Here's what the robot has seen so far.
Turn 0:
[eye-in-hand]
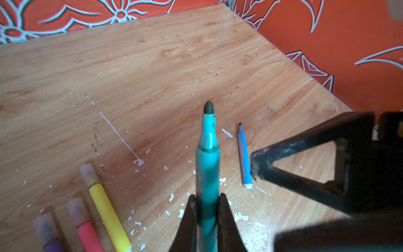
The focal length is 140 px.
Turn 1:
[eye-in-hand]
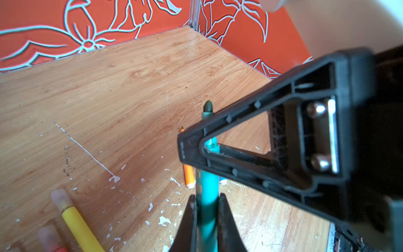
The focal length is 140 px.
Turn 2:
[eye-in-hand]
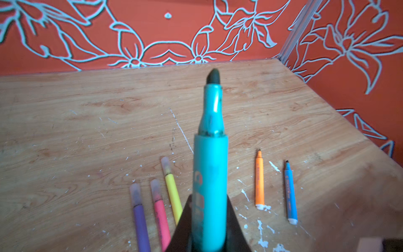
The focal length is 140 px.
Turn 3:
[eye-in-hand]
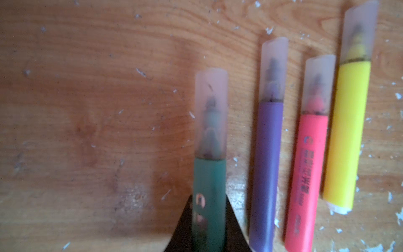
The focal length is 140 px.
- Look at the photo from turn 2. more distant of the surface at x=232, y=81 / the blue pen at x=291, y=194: The surface at x=232, y=81
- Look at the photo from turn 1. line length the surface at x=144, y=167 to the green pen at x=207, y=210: 22.0cm
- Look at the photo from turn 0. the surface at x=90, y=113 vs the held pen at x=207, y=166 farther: The surface at x=90, y=113
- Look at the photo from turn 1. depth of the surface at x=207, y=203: 8.2cm
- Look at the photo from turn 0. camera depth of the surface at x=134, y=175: 23.0cm
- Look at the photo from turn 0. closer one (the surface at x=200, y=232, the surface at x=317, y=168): The surface at x=200, y=232
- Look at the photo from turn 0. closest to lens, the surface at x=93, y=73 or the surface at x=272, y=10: The surface at x=93, y=73
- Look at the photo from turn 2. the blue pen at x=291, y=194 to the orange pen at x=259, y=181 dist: 6.6cm
